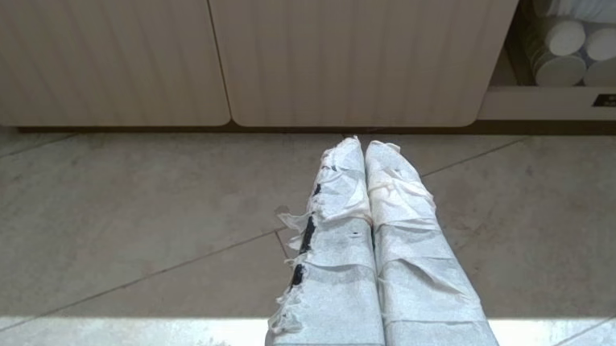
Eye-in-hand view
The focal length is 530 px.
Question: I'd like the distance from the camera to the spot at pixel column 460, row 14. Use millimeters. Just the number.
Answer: 745

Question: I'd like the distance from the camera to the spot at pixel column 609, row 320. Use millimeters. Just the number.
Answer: 762

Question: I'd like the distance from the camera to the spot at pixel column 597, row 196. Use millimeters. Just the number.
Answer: 901

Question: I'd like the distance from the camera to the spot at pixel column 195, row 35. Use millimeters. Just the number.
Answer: 784

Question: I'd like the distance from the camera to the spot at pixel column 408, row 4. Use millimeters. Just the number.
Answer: 734

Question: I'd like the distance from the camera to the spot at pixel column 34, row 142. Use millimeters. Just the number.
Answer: 1009

